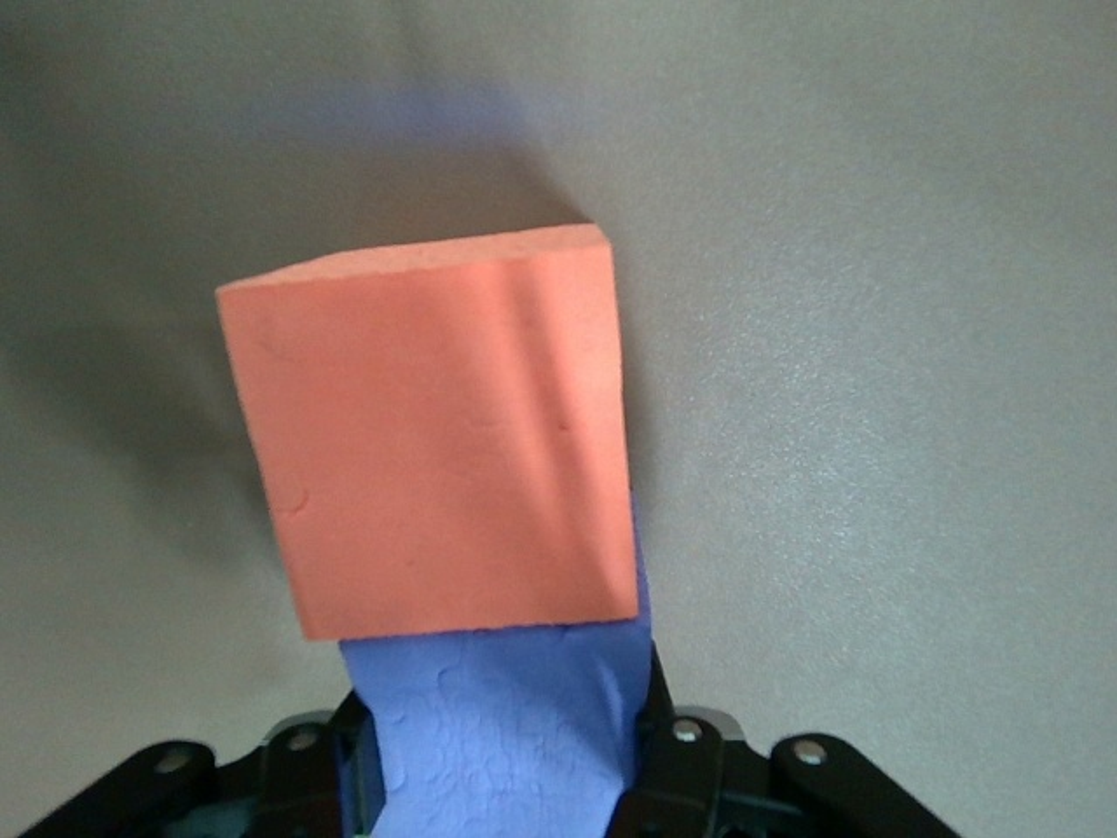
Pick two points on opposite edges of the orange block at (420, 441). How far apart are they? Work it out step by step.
Actual size ≈ 5.7 cm
Edges: (259, 459), (621, 419)
Apparent size = √((621 - 259)² + (459 - 419)²) = 364 px
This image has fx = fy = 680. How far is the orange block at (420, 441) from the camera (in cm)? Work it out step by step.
Depth = focal length × actual size / apparent size = 680 × 5.7 / 364 = 10.6 cm
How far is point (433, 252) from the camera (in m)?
0.121
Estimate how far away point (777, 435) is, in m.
0.162
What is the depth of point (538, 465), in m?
0.101
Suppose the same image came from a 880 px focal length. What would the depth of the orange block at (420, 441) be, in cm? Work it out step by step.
Depth = focal length × actual size / apparent size = 880 × 5.7 / 364 = 13.8 cm
